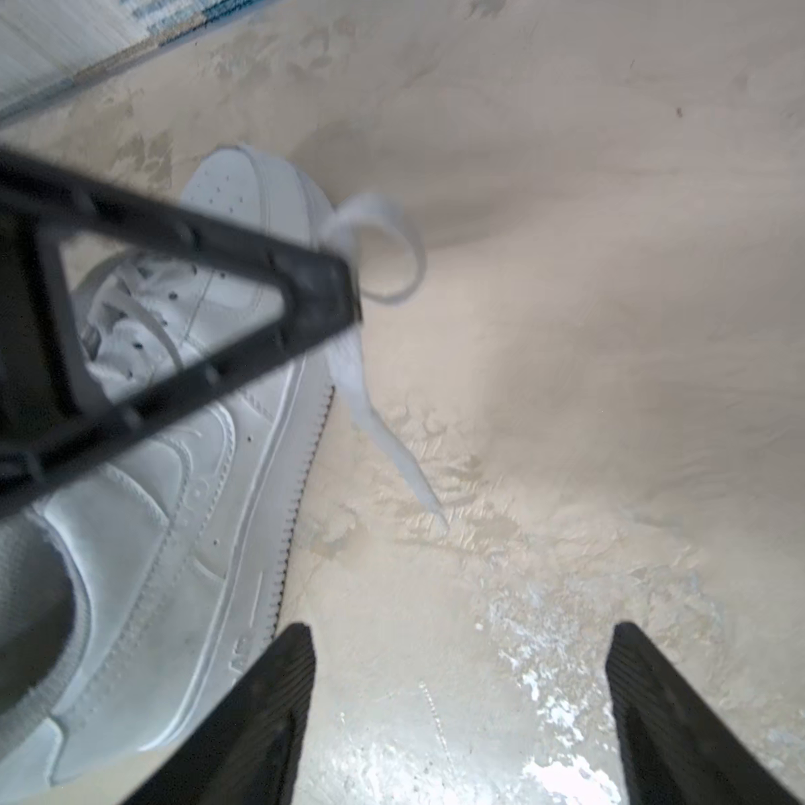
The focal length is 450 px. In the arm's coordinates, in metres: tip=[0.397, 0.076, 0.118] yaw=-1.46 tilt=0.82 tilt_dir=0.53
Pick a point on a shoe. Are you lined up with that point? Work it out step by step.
Shoe: pixel (158, 502)
Going straight down, the gripper lands at: (553, 594)
Error right in the picture: about -0.136 m
Error up in the picture: about 0.033 m
Picture right, in the arm's axes = (cos(yaw), sin(yaw)) = (cos(-1.46), sin(-1.46)) = (0.111, -0.994)
Picture up, in the arm's axes = (-sin(yaw), cos(yaw)) = (0.994, 0.111)
Move = error right * picture right + error up * picture up = -0.136 * (0.111, -0.994) + 0.033 * (0.994, 0.111) = (0.018, 0.139) m
Goal = tip + move = (0.397, 0.076) + (0.018, 0.139) = (0.415, 0.215) m
Length of the move = sqrt(0.018^2 + 0.139^2) = 0.140 m
Lined up (within 0.02 m)? 0.140 >= 0.02, so no
